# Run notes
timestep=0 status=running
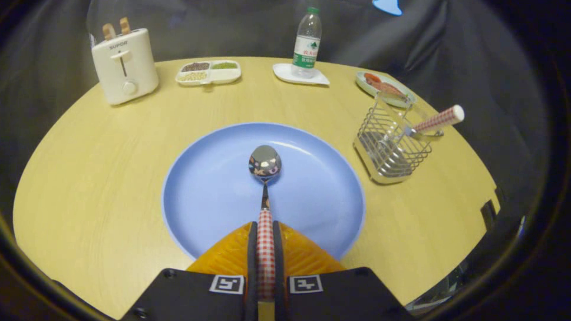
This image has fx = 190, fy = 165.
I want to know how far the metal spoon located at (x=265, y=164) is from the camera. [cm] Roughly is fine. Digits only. 20
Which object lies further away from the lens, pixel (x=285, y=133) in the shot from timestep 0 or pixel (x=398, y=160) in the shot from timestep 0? pixel (x=285, y=133) in the shot from timestep 0
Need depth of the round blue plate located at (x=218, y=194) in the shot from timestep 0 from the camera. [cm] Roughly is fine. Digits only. 19
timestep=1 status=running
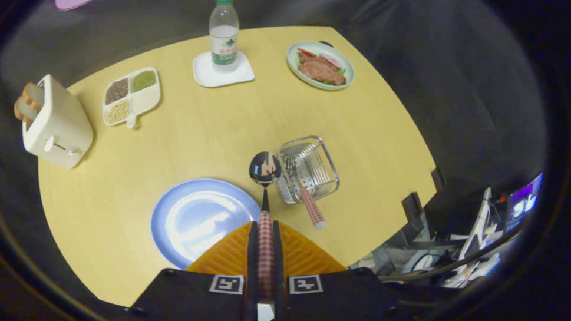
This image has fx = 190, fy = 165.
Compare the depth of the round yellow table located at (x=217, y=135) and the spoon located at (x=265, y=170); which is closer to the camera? spoon
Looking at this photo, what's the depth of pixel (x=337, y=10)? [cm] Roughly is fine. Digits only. 53
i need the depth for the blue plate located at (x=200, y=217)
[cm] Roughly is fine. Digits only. 30
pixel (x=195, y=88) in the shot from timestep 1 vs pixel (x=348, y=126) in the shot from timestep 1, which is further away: pixel (x=348, y=126) in the shot from timestep 1
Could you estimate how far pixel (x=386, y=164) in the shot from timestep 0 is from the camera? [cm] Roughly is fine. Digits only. 22
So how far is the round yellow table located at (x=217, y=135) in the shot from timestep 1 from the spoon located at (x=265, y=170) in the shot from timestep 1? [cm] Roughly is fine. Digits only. 21
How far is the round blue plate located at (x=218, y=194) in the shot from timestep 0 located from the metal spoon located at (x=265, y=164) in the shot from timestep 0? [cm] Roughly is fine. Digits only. 6
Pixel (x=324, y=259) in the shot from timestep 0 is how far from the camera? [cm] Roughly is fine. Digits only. 9
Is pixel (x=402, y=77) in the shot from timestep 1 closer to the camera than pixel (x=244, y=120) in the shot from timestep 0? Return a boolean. False
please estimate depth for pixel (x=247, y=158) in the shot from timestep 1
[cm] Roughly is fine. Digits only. 36
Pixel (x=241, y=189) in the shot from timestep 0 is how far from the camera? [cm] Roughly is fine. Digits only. 20
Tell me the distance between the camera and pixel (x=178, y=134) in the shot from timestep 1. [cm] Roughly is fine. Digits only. 34
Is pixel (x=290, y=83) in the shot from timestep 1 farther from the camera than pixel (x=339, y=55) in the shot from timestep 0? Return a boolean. False
